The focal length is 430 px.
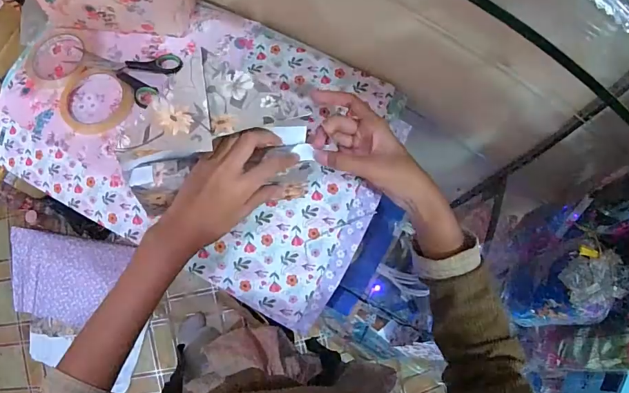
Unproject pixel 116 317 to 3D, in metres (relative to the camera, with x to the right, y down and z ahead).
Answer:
(-0.183, 0.117, 0.358)

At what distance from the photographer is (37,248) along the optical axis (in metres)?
1.163

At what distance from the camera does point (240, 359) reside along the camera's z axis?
447mm

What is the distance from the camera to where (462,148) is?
0.614 m

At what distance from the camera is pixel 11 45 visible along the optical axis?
74.6cm

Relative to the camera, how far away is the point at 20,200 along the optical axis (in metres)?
1.143

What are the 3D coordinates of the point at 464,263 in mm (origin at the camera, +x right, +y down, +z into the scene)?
(160, 68, 420)

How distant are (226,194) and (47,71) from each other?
350 mm

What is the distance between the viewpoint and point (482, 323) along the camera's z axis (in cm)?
40.9

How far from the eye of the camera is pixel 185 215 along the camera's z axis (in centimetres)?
37.7

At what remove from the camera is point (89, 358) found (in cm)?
34.7

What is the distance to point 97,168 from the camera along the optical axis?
18.65 inches

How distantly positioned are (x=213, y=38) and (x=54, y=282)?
1.077m

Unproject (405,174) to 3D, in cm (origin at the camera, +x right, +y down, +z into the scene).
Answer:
(9.3, -2.1, 42.4)
